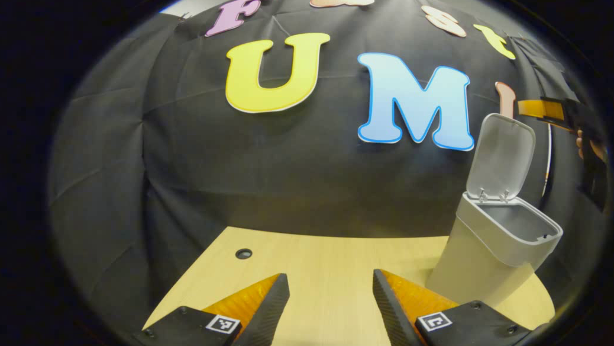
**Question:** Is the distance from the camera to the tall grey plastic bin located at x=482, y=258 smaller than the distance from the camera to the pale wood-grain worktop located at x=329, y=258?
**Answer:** yes

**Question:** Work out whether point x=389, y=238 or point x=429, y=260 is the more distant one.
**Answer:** point x=389, y=238

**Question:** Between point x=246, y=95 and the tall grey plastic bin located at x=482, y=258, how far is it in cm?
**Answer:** 70.4 cm

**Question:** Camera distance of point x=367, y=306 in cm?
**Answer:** 31.4 cm

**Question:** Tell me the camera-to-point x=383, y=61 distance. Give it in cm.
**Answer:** 43.9 cm

